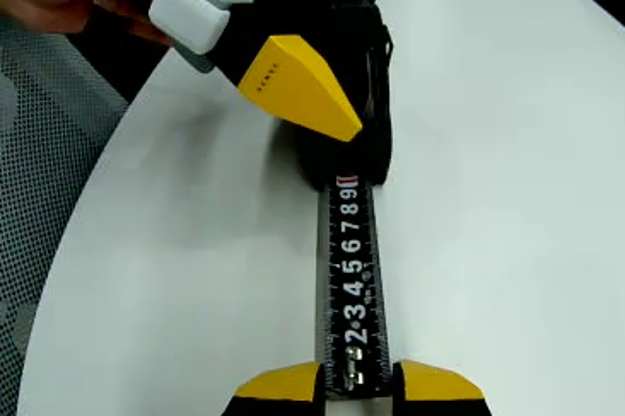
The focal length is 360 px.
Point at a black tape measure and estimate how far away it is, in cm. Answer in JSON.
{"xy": [352, 321], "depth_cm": 12.2}
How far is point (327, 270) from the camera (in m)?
0.139
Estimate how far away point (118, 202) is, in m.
0.202
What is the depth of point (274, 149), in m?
0.223
